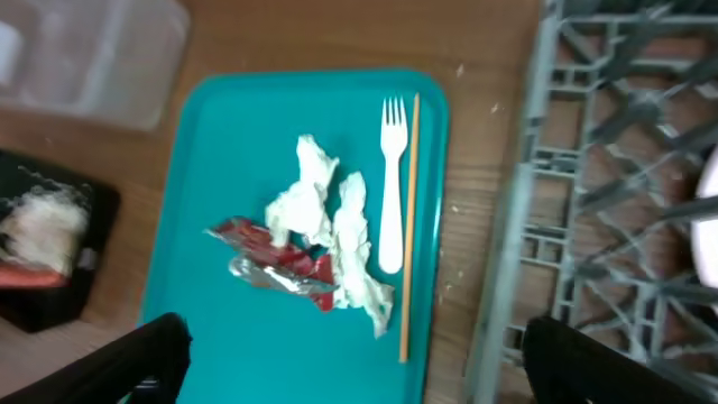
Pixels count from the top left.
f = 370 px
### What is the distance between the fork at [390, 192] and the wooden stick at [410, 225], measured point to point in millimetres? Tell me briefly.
approx 34 millimeters

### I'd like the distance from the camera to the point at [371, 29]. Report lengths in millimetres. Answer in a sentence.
I'd say 376 millimeters.

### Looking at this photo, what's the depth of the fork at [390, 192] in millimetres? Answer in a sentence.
The fork at [390, 192] sits about 332 millimeters away.

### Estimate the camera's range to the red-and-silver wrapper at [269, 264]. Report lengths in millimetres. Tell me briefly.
303 millimeters.

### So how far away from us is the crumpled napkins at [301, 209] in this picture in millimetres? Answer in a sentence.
It's 320 millimeters away.

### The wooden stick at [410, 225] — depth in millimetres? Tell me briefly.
325 millimeters, roughly.

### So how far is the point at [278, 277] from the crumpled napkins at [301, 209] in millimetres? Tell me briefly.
62 millimeters or so.

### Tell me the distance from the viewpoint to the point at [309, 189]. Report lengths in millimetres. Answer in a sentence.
I'd estimate 324 millimeters.

